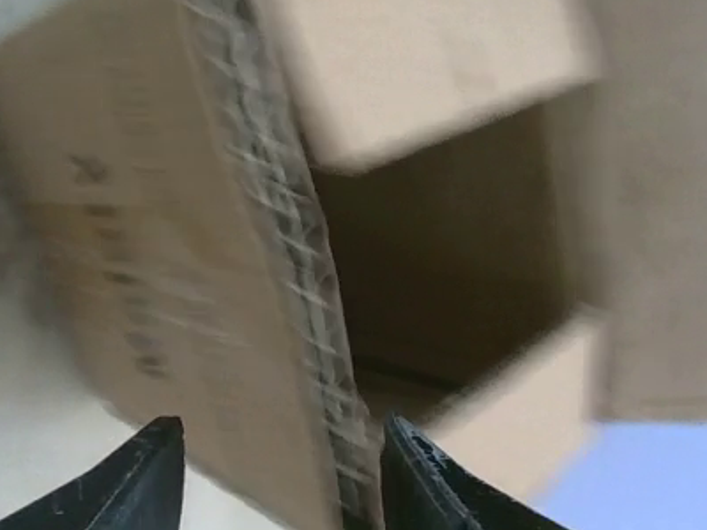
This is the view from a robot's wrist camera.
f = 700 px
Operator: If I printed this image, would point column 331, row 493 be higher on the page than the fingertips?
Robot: no
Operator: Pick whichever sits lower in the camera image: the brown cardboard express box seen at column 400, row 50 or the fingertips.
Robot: the fingertips
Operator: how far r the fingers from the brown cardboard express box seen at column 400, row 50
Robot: ~8.2 centimetres
